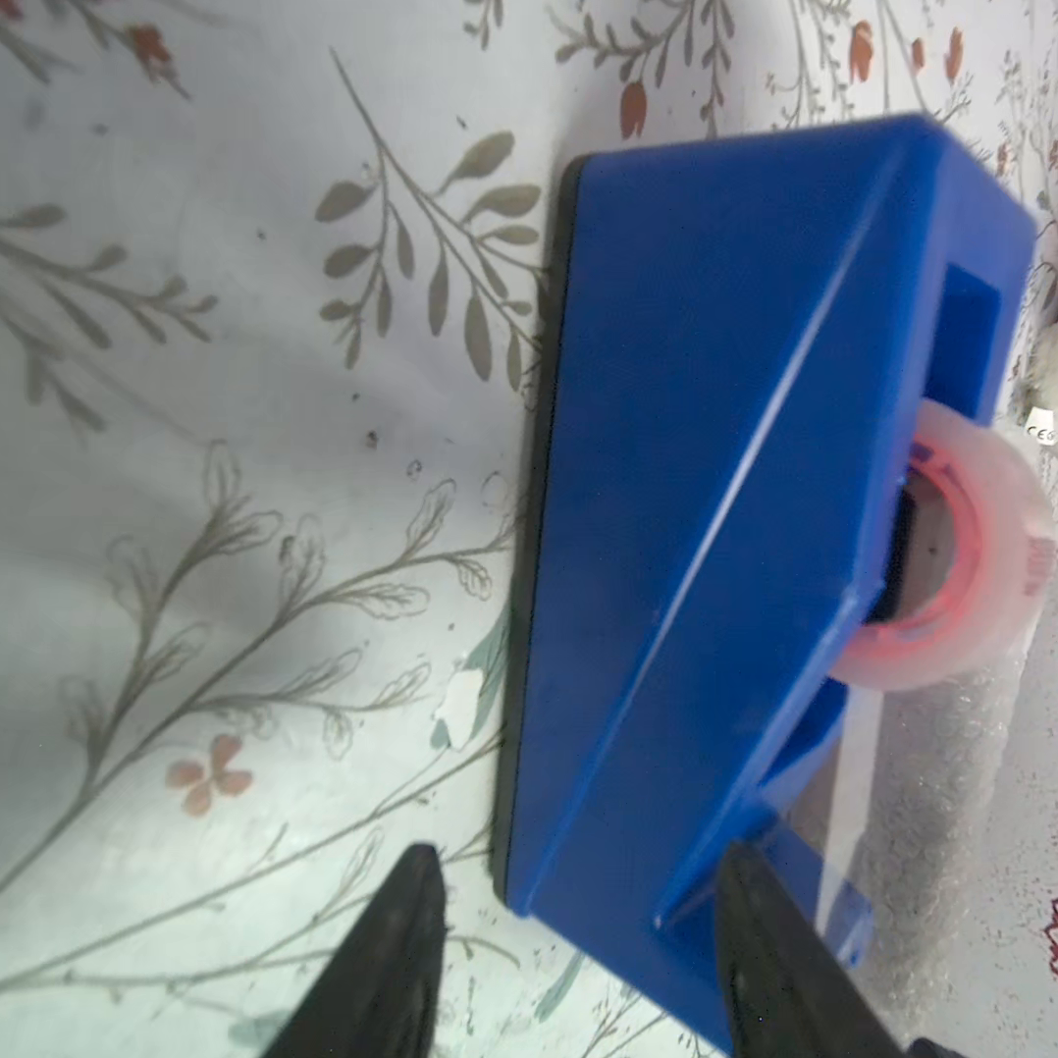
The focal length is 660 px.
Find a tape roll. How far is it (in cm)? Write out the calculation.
Pixel: (973, 547)
Edge pixels: (920, 687), (1003, 439)
Size in the image = √((1003 − 920)² + (687 − 439)²) = 262 px
True size ≈ 4.1 cm
Distance = focal length × true size ÷ size in the image = 660 × 4.1 ÷ 262 = 10.3 cm
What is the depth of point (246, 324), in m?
0.086
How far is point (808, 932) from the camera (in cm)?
7.3
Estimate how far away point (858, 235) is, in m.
0.089
